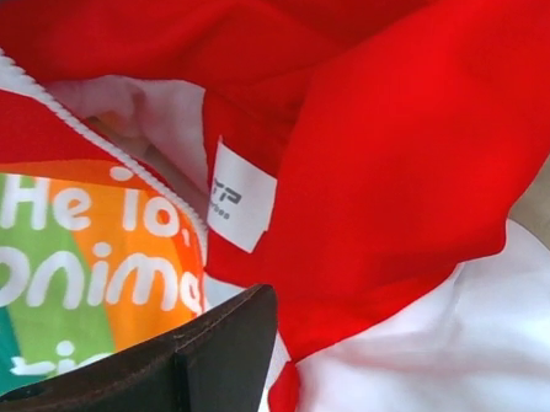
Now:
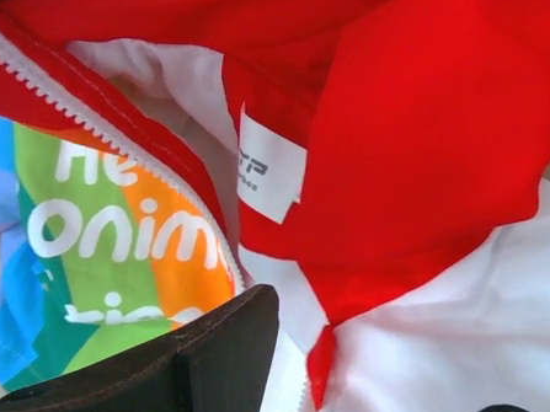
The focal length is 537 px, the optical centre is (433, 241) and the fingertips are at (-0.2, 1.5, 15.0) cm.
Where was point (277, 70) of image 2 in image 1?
[254, 105]
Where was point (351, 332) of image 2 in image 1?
[314, 368]
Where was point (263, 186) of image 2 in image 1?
[236, 214]
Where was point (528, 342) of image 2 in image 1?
[493, 372]
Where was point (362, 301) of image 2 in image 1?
[325, 336]
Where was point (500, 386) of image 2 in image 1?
out of view
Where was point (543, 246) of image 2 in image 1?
[501, 277]
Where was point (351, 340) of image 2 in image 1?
[315, 376]
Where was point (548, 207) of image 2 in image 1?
[510, 239]
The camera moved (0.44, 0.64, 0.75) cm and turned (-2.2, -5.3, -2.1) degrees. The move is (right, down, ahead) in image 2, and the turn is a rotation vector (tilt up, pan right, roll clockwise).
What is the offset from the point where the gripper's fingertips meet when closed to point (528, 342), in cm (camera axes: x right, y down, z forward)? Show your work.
In image 1: (493, 372)
Lens distortion: small
Without the rotation = (493, 372) rotated by (2.2, 5.3, 2.1) degrees = (539, 355)
Shift in y = 355 - 342 = 13 px
Pixels from centre = 355 - 241 = 114 px
Depth = (focal length × move down - pixels from centre × move ahead) / shift = (537 × 0.64 - 114 × 0.75) / 13 = (343.68 - 85.5) / 13 = 258.18 / 13 = 19.9 cm
Right of the camera = (x - centre x) × depth / focal length = (528 - 433) × 19.9 / 537 = 3.5 cm
Down from the camera = (y - centre y) × depth / focal length = (342 - 241) × 19.9 / 537 = 3.7 cm
Offset = (right, down, depth) - fingertips = (3.5, 3.7, 19.9) - (-0.2, 1.5, 15.0) = (3.7, 2.2, 4.9) cm
Between the fingers? no
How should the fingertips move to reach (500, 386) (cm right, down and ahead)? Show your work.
In image 1: out of view, so can't triangulate
Depth by eye ≈ 17.8 cm
Right of the camera = (x - centre x) × depth / focal length = (500 - 433) × 17.8 / 537 = 2.2 cm
Down from the camera = (y - centre y) × depth / focal length = (386 - 241) × 17.8 / 537 = 4.8 cm
Offset = (right, down, depth) - fingertips = (2.2, 4.8, 17.8) - (-0.2, 1.5, 15.0) = (2.4, 3.3, 2.8) cm
Between the fingers? no
